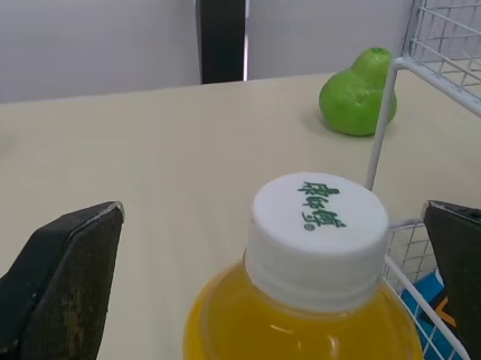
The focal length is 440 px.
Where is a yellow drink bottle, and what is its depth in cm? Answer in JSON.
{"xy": [304, 352], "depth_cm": 9.3}
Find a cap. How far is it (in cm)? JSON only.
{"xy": [319, 224], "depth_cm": 8.6}
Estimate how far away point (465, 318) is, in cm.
8.5
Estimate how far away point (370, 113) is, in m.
0.405
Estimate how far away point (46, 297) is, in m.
0.062
